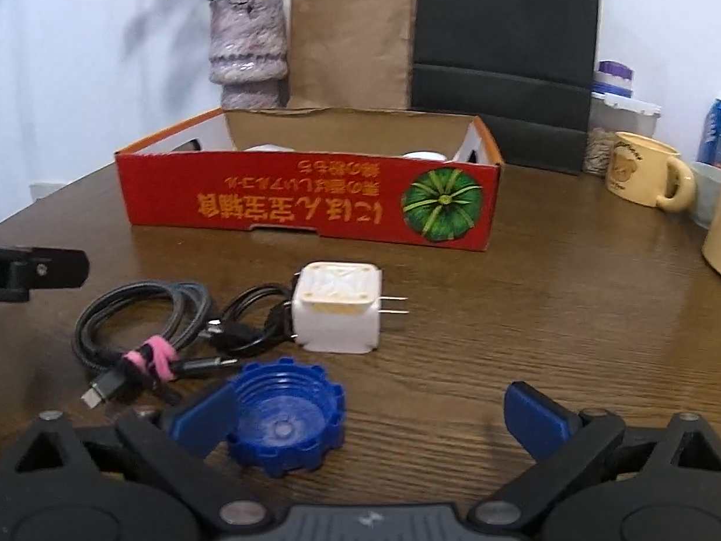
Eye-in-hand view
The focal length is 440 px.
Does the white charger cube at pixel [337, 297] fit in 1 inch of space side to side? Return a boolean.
false
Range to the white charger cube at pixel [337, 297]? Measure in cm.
It's 21.5 centimeters away.
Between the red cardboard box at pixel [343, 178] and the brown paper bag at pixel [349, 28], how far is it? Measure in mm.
roughly 418 millimeters
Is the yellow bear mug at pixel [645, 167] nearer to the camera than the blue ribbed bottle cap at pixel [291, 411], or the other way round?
The blue ribbed bottle cap is closer to the camera.
